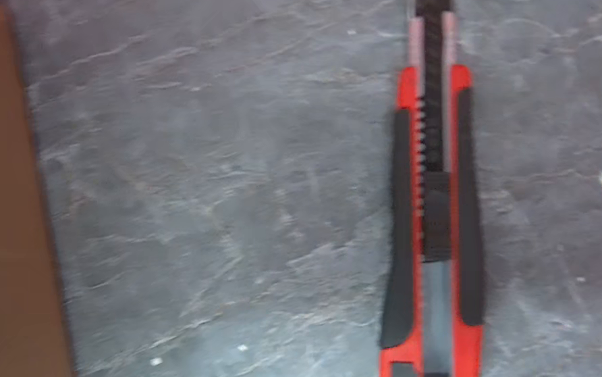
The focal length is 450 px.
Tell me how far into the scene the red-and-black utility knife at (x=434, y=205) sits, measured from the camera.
Around 174 mm
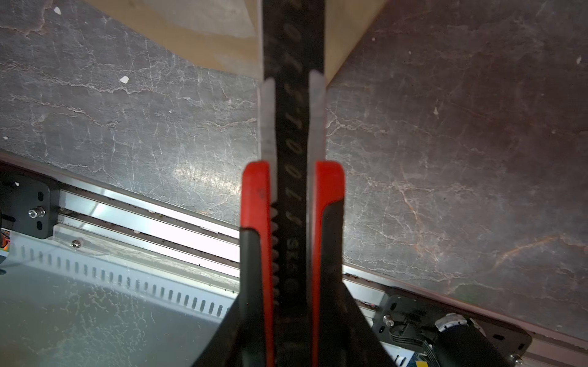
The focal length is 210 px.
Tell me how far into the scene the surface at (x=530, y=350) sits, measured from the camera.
Around 279 mm
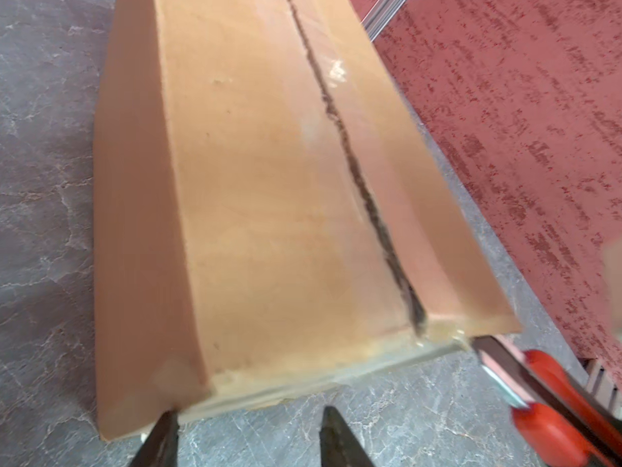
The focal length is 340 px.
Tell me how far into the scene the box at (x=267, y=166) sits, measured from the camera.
Around 106 mm
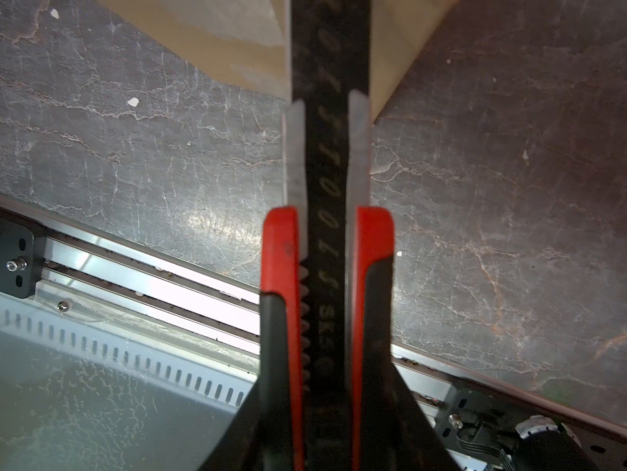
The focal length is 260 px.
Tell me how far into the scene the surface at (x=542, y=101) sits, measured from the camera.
Around 197 mm
